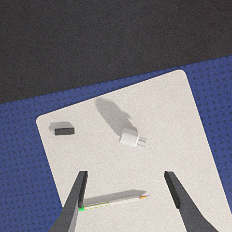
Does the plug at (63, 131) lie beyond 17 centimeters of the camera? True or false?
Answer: true
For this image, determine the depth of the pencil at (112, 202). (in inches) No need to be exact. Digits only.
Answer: 14
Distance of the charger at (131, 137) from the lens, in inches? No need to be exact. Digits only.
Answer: 12
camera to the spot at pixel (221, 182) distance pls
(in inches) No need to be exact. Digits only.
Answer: 14
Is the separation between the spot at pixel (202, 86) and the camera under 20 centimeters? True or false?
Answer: false
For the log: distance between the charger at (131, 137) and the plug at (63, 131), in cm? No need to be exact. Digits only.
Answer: 13
